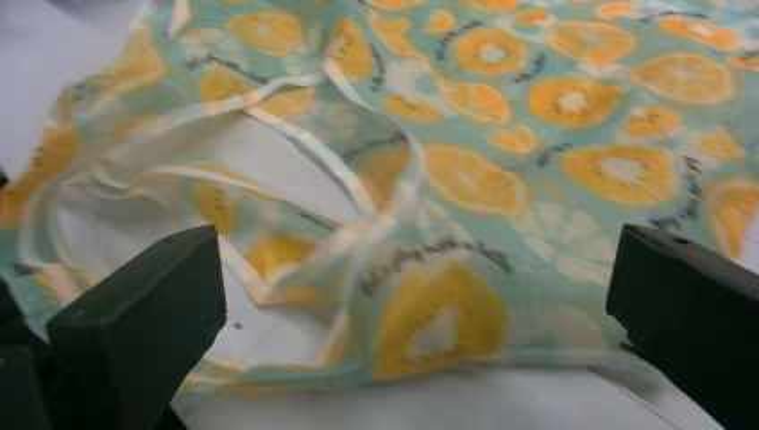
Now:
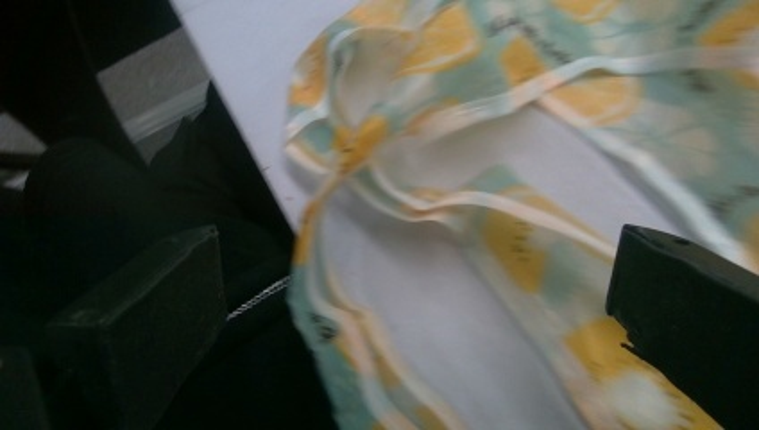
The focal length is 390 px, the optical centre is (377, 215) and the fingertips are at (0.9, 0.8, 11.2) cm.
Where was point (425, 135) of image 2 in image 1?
[134, 140]
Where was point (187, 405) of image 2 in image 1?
out of view
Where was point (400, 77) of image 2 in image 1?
[89, 100]
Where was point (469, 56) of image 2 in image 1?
[153, 81]
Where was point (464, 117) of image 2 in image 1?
[166, 124]
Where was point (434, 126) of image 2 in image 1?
[139, 133]
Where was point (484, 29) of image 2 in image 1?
[183, 65]
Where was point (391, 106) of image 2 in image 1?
[79, 118]
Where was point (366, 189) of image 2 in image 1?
[93, 186]
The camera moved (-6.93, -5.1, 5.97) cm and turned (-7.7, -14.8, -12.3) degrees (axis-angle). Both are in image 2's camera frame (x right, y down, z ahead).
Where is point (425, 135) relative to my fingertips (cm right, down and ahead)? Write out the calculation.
Same point in image 1: (134, 140)
Lens distortion: small
Without the rotation = (134, 140) rotated by (7.7, 14.8, 12.3) degrees = (274, 58)
Shift in x = 274 − 425 = -151 px
Pixels from centre = 274 − 377 = -103 px
Depth = (focal length × move right − pixels from centre × move ahead) / shift = (390 × (-6.93) − (-103) × 5.97) / (-151) = (-2702.7 − (-614.91)) / (-151) = -2087.79 / (-151) = 13.8 cm
Right of the camera = (x − centre x) × depth / focal length = (425 − 377) × 13.8 / 390 = 1.7 cm
Down from the camera = (y − centre y) × depth / focal length = (135 − 215) × 13.8 / 390 = -2.8 cm
From the fingertips = (right, down, depth) − fingertips = (1.7, -2.8, 13.8) − (0.9, 0.8, 11.2) = (0.8, -3.6, 2.6) cm
Is that point where the fingertips would close? no
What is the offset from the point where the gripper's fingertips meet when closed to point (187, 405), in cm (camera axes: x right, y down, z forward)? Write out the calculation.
Same point in image 1: out of view, so can't triangulate
Estimated depth ≈ 15.2 cm
Right of the camera = (x − centre x) × depth / focal length = (187 − 377) × 15.2 / 390 = -7.4 cm
Down from the camera = (y − centre y) × depth / focal length = (405 − 215) × 15.2 / 390 = 7.4 cm
From the fingertips = (right, down, depth) − fingertips = (-7.4, 7.4, 15.2) − (0.9, 0.8, 11.2) = (-8.3, 6.6, 4.0) cm
Is that point where the fingertips would close? no
